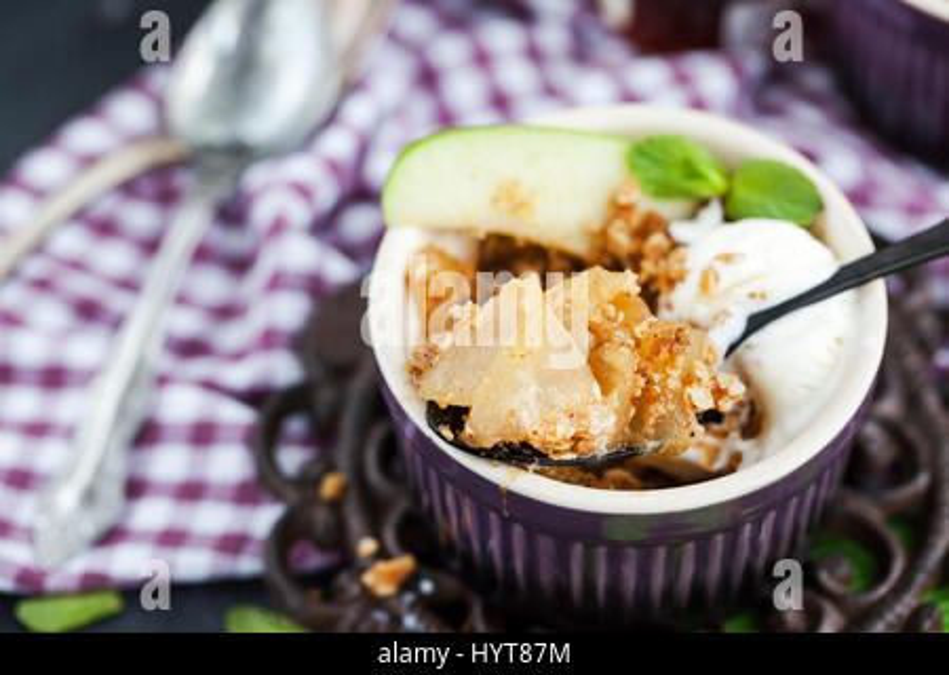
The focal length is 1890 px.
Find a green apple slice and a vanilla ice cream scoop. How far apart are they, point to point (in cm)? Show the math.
Green apple slice: pixel (511, 184), depth ≈ 35.7 cm
Vanilla ice cream scoop: pixel (781, 344), depth ≈ 34.1 cm
Gap in the image plane ≈ 5.7 cm
Depth gap = 35.7 − 34.1 = 1.6 cm
Total distance = √(gap in the image plane² + depth gap²) = √(5.7² + 1.6²) = 5.9 cm
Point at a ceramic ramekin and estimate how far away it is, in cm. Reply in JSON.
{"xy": [631, 524], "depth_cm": 32.4}
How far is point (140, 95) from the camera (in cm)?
47.9
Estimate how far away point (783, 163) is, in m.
0.359
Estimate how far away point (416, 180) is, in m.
0.353
